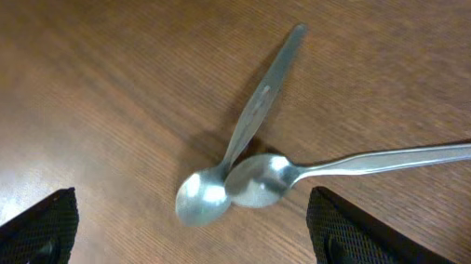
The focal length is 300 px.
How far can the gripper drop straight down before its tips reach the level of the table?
The tool tip's height over the table is 8.5 centimeters.
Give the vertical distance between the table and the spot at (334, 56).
Measured up from the table, the spot at (334, 56) is at 0.0 centimeters.
